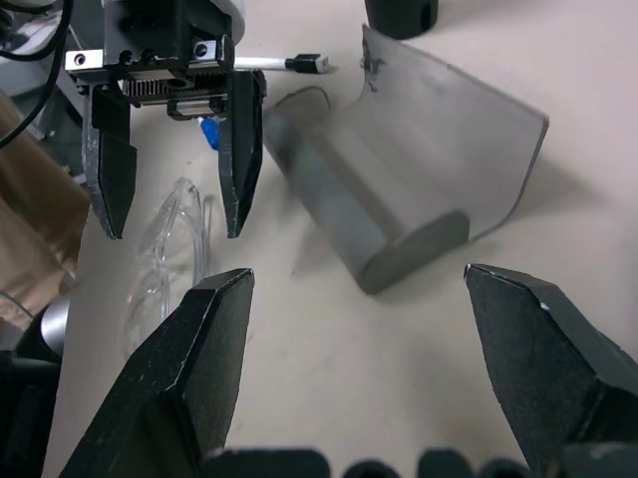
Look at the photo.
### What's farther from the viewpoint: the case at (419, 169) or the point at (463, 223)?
case at (419, 169)

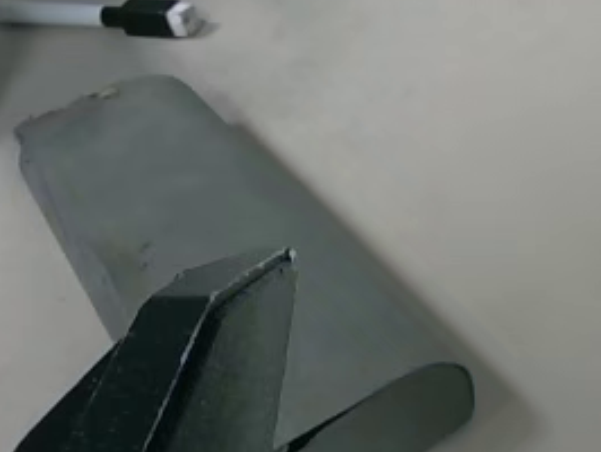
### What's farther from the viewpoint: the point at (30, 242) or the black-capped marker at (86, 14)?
black-capped marker at (86, 14)

